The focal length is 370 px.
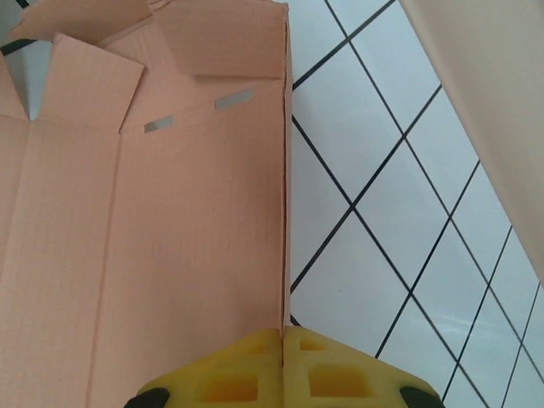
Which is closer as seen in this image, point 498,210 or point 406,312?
point 406,312

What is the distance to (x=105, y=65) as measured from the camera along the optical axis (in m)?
0.170

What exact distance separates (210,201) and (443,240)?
282mm

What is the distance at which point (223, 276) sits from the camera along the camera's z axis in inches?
5.91

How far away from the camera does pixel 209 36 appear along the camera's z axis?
131mm

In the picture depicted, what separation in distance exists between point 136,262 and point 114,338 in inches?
1.39

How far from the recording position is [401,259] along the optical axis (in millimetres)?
320

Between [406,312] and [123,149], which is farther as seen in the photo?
[406,312]

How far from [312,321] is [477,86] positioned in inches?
12.48

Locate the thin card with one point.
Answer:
[142,236]

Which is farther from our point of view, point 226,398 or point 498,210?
point 498,210

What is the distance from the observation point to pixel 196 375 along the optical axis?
6.8 cm

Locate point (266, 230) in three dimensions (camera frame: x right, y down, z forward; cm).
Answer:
(-0.2, 1.0, 14.3)

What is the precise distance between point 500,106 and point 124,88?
390 millimetres

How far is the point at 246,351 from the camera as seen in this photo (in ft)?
0.252

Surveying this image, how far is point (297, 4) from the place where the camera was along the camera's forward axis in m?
0.284

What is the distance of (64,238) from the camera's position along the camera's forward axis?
0.171 meters

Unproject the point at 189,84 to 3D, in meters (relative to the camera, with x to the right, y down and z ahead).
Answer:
(-0.037, -0.053, 0.167)
